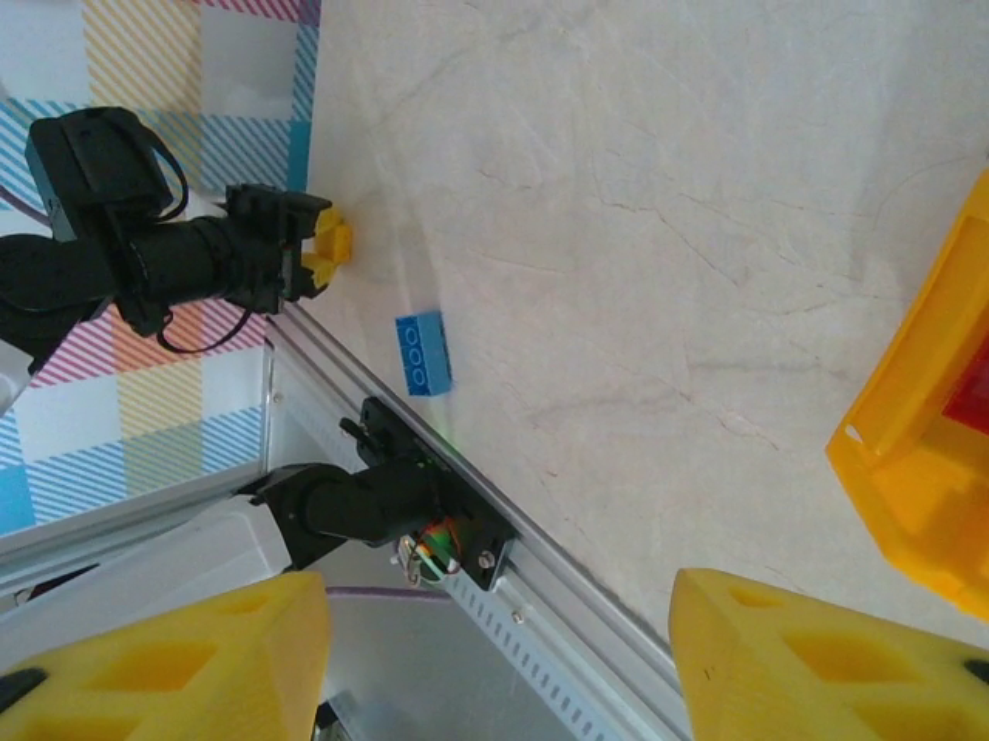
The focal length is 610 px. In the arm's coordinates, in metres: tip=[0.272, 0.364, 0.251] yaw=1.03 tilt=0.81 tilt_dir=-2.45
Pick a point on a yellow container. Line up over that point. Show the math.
Yellow container: pixel (912, 463)
Where the gripper would land: (868, 379)
Error right in the picture ~ 0.016 m
Error up in the picture ~ -0.034 m
Picture right, in the arm's axes = (cos(yaw), sin(yaw)) = (cos(1.03), sin(1.03)) = (0.515, 0.857)
Picture up, in the arm's axes = (-sin(yaw), cos(yaw)) = (-0.857, 0.515)
Move = error right * picture right + error up * picture up = 0.016 * (0.515, 0.857) + (-0.034) * (-0.857, 0.515) = (0.037, -0.004) m
New position = tip + move = (0.272, 0.364) + (0.037, -0.004) = (0.309, 0.360) m
Distance to move = sqrt(0.037**2 + (-0.004)**2) = 0.037 m
Lined up already (within 0.02 m)? 0.037 >= 0.02, so no
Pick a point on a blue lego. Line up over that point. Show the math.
Blue lego: pixel (424, 354)
Where the gripper would land: (868, 379)
Error right in the picture ~ -0.297 m
Error up in the picture ~ -0.029 m (as if seen from straight overhead; perspective puts the point's pixel above the landing spot)
Picture right, in the arm's axes = (cos(yaw), sin(yaw)) = (cos(1.03), sin(1.03)) = (0.515, 0.857)
Picture up, in the arm's axes = (-sin(yaw), cos(yaw)) = (-0.857, 0.515)
Move = error right * picture right + error up * picture up = -0.297 * (0.515, 0.857) + (-0.029) * (-0.857, 0.515) = (-0.128, -0.269) m
New position = tip + move = (0.272, 0.364) + (-0.128, -0.269) = (0.144, 0.095) m
Distance to move = sqrt((-0.128)**2 + (-0.269)**2) = 0.298 m
Lined up already (within 0.02 m)? 0.298 >= 0.02, so no
